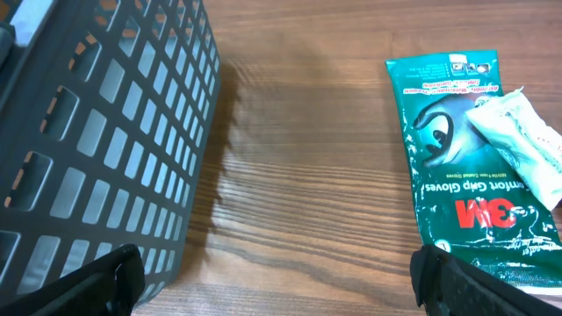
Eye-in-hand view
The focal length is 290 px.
If you covered the right half of this photo with your hand, would most of the grey basket near 110,83 still be visible?
Answer: yes
As seen from the camera, a string stretched from the gripper to the green packet near 483,218 would run in which direction, left or right?
Answer: right
